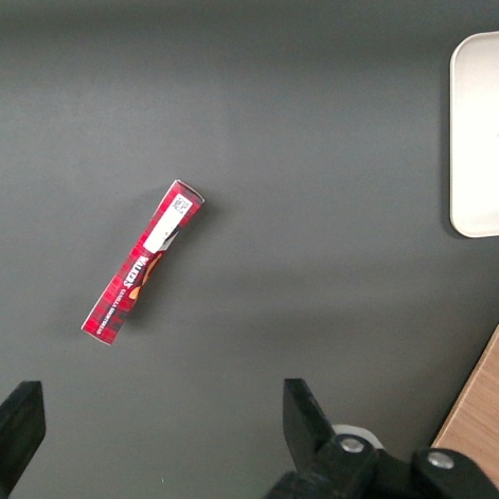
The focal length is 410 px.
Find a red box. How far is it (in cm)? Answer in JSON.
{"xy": [143, 263], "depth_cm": 49.7}
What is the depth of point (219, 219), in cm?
55.8
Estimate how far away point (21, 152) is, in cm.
54.4
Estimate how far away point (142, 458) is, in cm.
62.0
